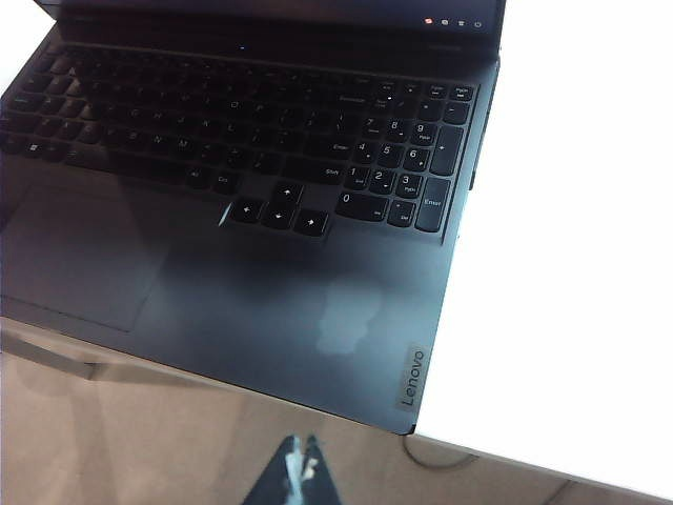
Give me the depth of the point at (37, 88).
That's 365 millimeters.
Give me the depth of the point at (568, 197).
That's 278 millimeters.
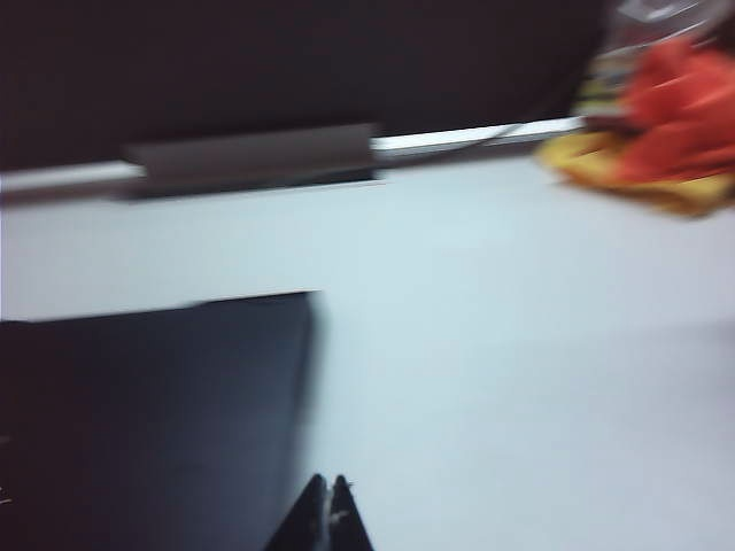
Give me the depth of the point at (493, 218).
That's 552 millimeters.
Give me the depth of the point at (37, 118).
That's 775 millimeters.
